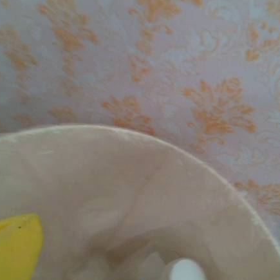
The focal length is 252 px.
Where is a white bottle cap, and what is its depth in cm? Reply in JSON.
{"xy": [184, 276], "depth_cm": 21.3}
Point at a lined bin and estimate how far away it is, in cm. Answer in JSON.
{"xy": [152, 140], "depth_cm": 20.8}
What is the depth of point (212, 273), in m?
0.23
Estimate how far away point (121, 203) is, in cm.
26.8
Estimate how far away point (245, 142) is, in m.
0.19
